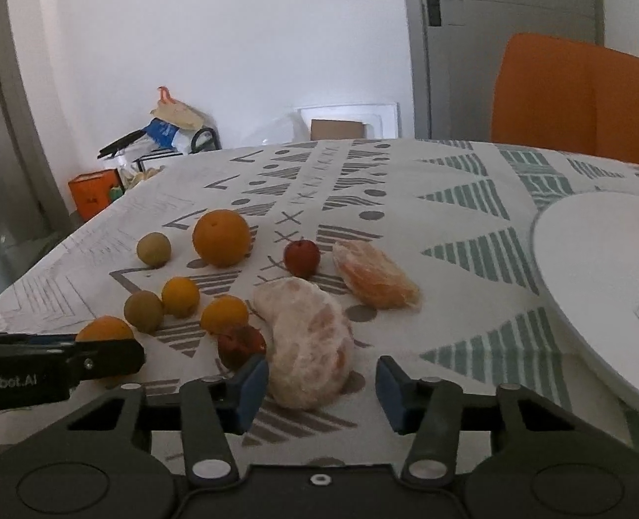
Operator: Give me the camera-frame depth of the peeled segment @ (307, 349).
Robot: 16.7 cm.
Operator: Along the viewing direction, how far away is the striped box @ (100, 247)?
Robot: Not in view.
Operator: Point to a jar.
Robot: Not in frame.
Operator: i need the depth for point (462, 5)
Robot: 115.7 cm.
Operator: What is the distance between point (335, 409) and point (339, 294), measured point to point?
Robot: 7.9 cm.
